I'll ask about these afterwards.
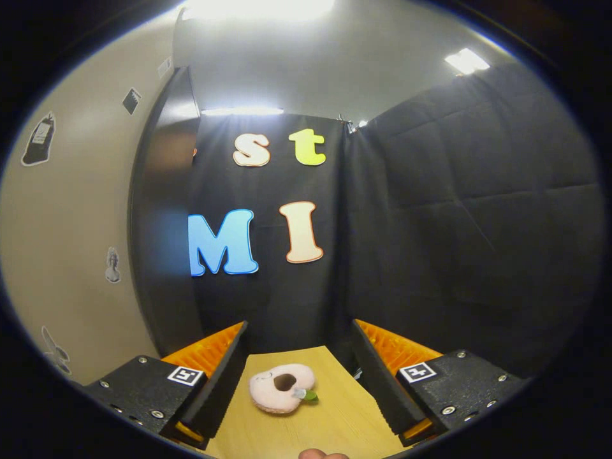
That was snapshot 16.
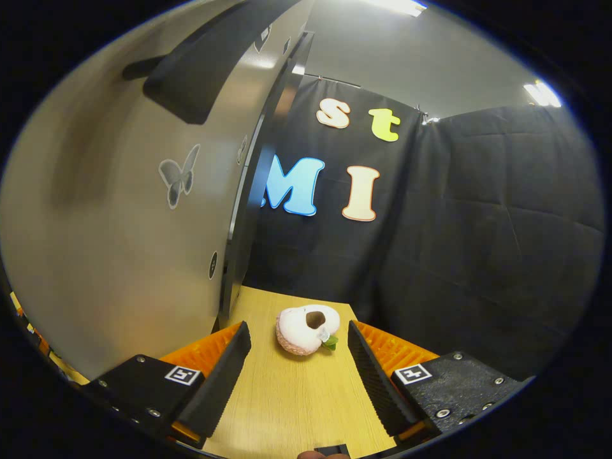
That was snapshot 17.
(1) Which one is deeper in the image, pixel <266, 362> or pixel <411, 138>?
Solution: pixel <411, 138>
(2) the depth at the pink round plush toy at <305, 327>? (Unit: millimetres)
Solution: 458
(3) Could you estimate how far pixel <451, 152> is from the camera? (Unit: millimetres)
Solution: 803
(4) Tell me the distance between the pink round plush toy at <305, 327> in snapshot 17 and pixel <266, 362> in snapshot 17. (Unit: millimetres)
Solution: 144
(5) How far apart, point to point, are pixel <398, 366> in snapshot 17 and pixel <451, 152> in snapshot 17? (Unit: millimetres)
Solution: 1151
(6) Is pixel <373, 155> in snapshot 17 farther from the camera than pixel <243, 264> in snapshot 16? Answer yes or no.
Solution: Yes
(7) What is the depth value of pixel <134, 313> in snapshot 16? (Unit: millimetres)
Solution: 193
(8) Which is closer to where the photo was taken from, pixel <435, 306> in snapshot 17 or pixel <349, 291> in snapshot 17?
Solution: pixel <435, 306> in snapshot 17
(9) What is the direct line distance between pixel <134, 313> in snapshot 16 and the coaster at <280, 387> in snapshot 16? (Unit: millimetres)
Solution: 391
